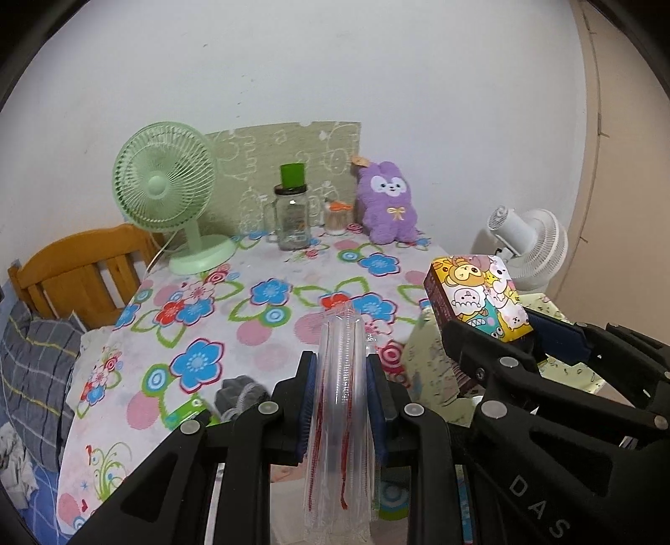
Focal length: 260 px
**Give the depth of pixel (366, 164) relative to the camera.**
About 0.599 meters.

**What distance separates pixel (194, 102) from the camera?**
I'd estimate 0.427 meters.

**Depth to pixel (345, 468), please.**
0.078 meters.

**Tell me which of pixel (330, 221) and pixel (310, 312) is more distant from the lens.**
Pixel (330, 221) is further.

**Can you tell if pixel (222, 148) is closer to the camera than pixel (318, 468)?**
nope

